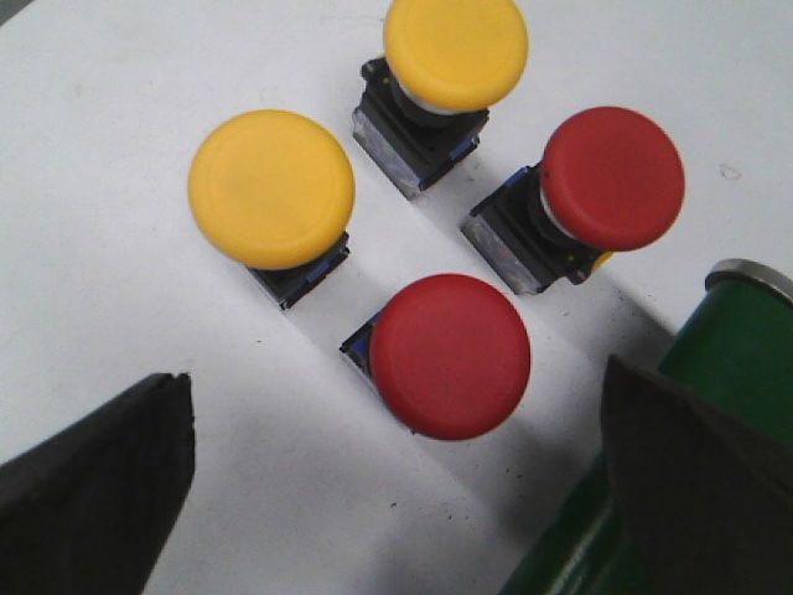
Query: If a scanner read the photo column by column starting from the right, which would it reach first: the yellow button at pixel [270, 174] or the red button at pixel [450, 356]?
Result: the red button
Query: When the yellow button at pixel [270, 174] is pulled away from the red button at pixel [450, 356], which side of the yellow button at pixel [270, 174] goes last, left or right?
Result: right
